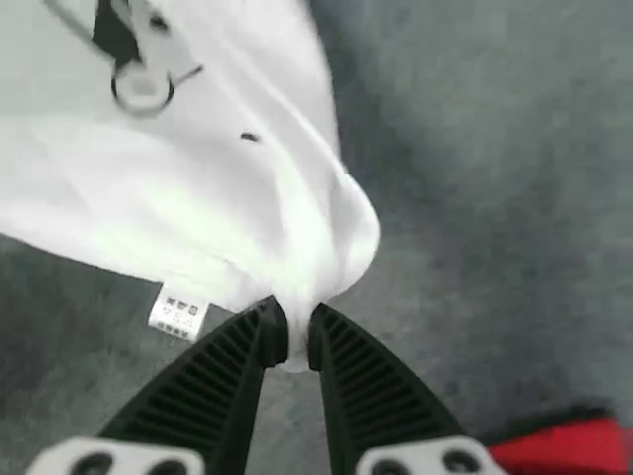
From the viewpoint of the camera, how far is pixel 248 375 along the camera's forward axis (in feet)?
0.327

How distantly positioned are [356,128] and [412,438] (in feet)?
0.625

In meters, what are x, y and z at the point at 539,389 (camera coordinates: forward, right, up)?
(0.292, 0.139, -0.099)

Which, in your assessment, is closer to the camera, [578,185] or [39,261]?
[39,261]

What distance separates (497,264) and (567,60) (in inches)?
4.81

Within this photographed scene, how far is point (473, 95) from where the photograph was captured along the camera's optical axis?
250 mm

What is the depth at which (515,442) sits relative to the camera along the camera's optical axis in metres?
0.277

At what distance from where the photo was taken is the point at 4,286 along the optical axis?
0.786 feet

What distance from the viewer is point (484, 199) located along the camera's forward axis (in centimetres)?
26.4

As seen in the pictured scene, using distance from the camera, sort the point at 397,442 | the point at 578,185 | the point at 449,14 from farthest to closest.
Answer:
the point at 578,185 > the point at 449,14 > the point at 397,442

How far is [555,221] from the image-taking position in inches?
10.74

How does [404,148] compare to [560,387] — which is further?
[560,387]

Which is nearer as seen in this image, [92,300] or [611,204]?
[92,300]

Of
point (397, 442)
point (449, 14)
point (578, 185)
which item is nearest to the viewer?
point (397, 442)

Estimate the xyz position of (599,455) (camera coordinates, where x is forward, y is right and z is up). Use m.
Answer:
(0.269, 0.165, -0.132)

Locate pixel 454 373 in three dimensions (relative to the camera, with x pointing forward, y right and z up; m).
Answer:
(0.283, 0.081, -0.086)

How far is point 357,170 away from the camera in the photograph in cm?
25.1

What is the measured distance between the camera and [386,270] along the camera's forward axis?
0.265 meters

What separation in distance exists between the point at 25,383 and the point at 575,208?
33.6cm

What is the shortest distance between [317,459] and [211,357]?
0.695 ft

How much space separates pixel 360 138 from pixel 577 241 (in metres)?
0.151

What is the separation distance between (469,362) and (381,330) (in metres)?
0.062

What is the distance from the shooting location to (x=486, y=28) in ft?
0.797
